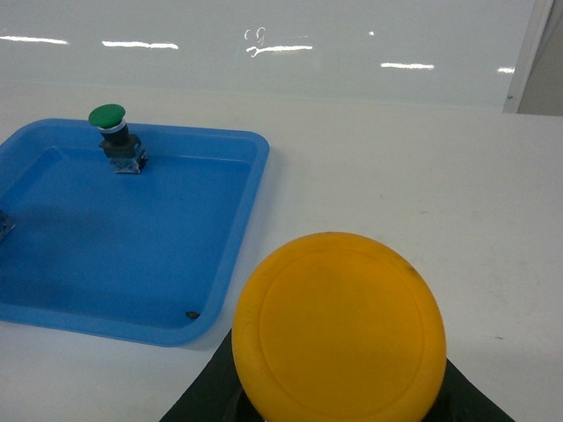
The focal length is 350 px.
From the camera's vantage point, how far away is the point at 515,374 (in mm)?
270

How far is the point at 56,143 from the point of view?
460mm

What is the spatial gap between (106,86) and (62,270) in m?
0.366

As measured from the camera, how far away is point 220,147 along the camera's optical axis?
423mm

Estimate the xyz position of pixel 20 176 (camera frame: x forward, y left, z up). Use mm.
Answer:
(429, 327, 54)

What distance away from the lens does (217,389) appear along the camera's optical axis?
0.062 m

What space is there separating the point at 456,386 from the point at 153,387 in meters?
0.265

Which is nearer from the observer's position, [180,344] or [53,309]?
[180,344]

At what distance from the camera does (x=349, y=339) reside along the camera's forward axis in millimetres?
62

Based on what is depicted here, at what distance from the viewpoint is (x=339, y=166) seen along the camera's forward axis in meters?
0.424

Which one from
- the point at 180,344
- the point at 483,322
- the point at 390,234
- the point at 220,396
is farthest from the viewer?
the point at 390,234

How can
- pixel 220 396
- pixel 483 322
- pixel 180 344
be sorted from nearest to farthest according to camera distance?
pixel 220 396 < pixel 180 344 < pixel 483 322

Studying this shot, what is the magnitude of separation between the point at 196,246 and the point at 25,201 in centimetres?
22.3

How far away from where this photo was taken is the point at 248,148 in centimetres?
41.6

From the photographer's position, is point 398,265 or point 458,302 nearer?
point 398,265

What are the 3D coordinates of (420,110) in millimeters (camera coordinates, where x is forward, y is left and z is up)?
(498, -190, 156)

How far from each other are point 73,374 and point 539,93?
64.5 cm

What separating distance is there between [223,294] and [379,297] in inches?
9.15

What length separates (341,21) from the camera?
0.482 m

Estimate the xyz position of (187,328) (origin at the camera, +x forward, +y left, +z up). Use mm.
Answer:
(267, 75, -83)

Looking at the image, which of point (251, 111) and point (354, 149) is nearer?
point (354, 149)

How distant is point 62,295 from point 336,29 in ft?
1.523

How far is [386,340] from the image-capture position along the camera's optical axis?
6.2 cm
